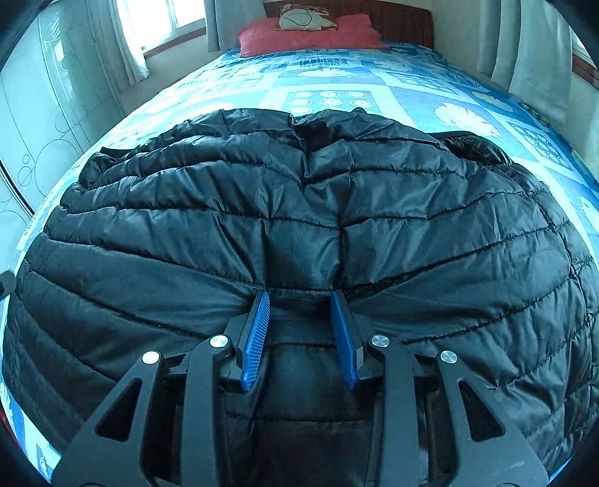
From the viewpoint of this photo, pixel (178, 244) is 11.3 centimetres away.
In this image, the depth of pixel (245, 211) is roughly 12.5 centimetres.
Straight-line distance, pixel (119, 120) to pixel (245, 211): 267.9 centimetres.
